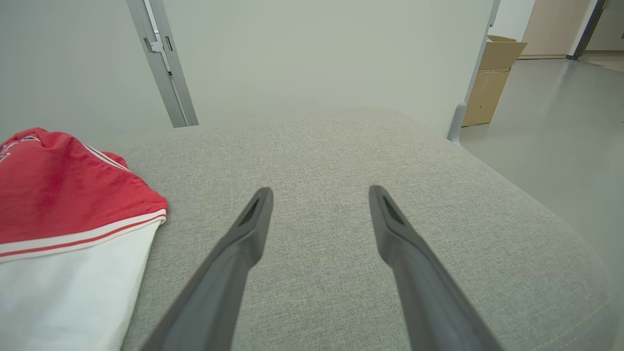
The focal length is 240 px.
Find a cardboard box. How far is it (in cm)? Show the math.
Pixel: (503, 50)
Opposite edges: (481, 123), (507, 38)
Span in pixels = √((507 - 481)² + (123 - 38)²) = 89 px
True span ≈ 48.3 cm
Depth = focal length × true span / span in pixels = 240 × 48.3 / 89 = 130.2 cm
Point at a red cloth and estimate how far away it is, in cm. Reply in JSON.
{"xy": [76, 200], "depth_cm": 22.4}
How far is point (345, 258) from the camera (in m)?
0.213
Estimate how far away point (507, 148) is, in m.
1.262
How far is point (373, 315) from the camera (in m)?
0.177
